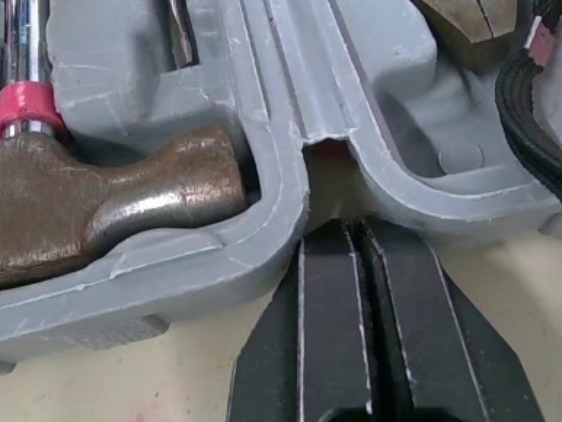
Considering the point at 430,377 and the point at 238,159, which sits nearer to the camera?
the point at 430,377

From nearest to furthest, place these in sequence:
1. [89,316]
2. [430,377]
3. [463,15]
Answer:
[430,377] → [89,316] → [463,15]

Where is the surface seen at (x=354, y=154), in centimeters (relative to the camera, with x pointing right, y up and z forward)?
(1.1, 0.9, 8.8)

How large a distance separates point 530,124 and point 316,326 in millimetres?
47

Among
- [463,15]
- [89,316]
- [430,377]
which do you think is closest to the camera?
[430,377]

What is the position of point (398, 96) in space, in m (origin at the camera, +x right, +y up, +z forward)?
(0.021, 0.021, 0.102)

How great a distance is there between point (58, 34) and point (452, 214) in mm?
80

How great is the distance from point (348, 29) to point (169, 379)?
0.07 m

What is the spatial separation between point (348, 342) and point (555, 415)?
45 mm

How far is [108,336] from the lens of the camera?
0.292 feet

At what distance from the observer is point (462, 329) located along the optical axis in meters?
0.07

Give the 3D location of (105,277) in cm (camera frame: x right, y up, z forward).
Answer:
(-2.5, -0.9, 8.3)

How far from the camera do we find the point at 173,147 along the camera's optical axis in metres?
0.09

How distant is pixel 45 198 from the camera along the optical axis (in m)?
0.09

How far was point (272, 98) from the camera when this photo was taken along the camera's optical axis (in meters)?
0.10

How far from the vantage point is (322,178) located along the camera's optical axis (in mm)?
97

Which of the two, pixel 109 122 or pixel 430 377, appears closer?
pixel 430 377

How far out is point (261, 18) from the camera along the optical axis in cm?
10.6

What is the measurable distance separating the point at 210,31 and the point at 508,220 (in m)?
0.07

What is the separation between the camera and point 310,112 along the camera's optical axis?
95 millimetres

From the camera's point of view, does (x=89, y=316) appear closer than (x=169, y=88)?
Yes

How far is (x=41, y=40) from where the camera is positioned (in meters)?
0.11
